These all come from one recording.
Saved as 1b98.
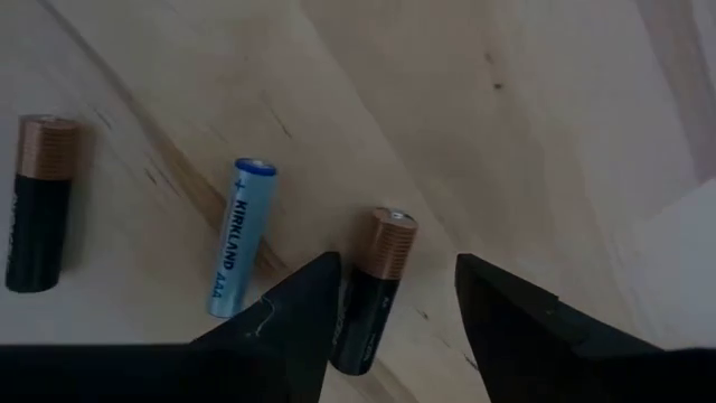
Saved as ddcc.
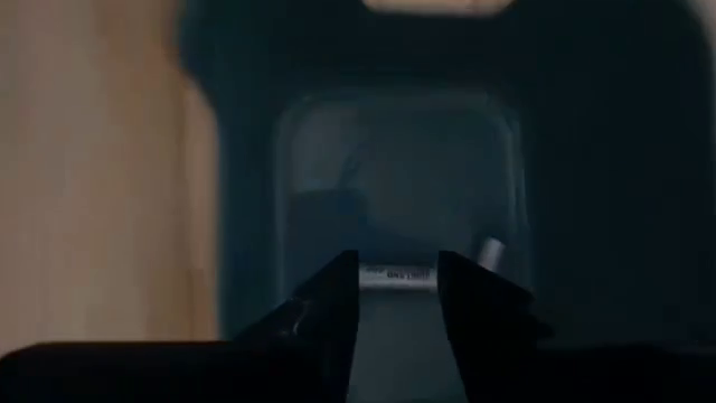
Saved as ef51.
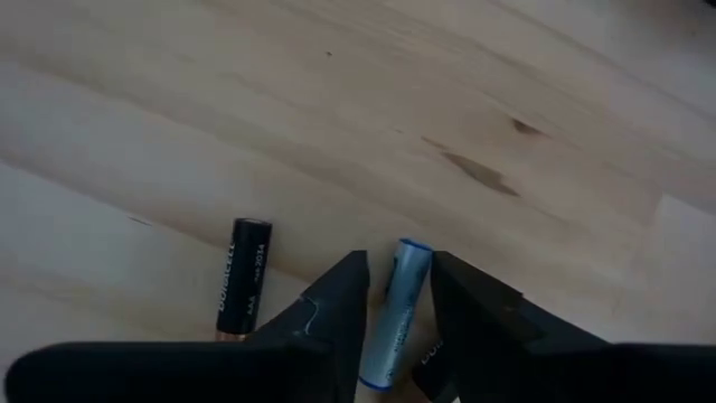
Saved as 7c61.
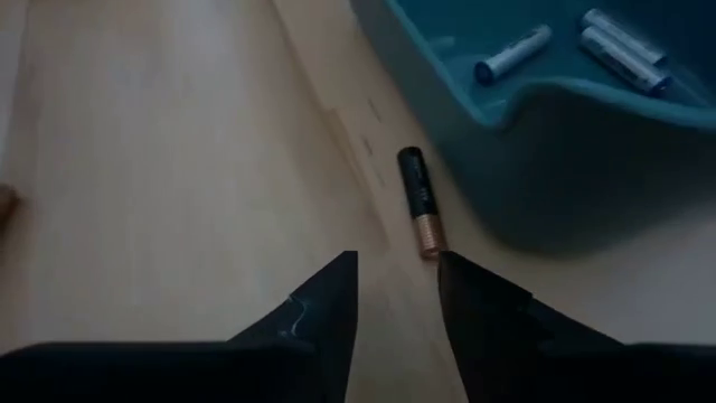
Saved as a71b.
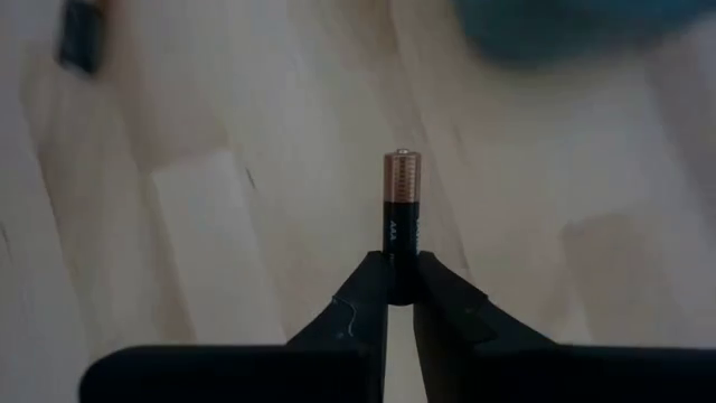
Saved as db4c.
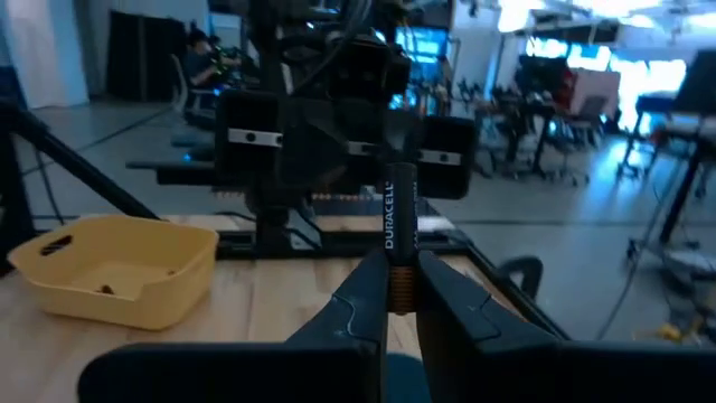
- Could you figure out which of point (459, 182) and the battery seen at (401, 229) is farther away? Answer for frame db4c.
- point (459, 182)
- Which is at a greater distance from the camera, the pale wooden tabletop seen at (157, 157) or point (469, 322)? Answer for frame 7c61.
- the pale wooden tabletop seen at (157, 157)
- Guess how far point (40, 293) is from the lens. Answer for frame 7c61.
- 126 mm
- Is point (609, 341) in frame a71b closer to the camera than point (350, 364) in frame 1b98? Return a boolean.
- false
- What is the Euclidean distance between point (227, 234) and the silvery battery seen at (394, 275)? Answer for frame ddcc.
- 76 mm
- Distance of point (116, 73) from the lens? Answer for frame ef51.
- 94 mm
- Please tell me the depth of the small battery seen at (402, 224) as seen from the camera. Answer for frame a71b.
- 101 mm
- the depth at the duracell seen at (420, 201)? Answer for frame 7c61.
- 133 mm
